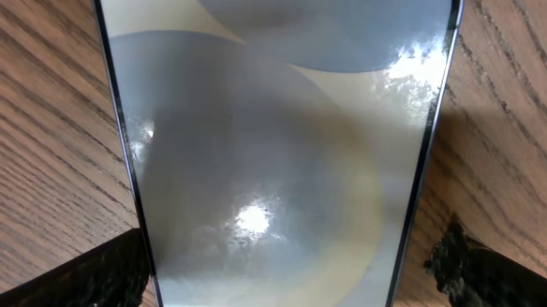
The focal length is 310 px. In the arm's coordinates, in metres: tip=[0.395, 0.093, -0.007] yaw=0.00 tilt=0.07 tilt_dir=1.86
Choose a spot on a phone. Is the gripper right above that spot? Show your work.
Phone: at (272, 138)
Going straight down, the gripper lands at: (297, 246)
Gap right in the image ≈ -0.006 m
Gap up in the image ≈ 0.040 m
Image right, in the arm's axes = (cos(yaw), sin(yaw)) = (cos(0.00), sin(0.00)) = (1.000, 0.000)
Image up, in the arm's axes = (-sin(yaw), cos(yaw)) = (0.000, 1.000)
Move = gap right * image right + gap up * image up = -0.006 * (1.000, 0.000) + 0.040 * (0.000, 1.000) = (-0.006, 0.040) m
New position = tip + move = (0.395, 0.093) + (-0.006, 0.040) = (0.389, 0.133) m
Distance to move = sqrt((-0.006)^2 + 0.040^2) = 0.040 m
Lined up (within 0.02 m)? 0.040 >= 0.02, so no
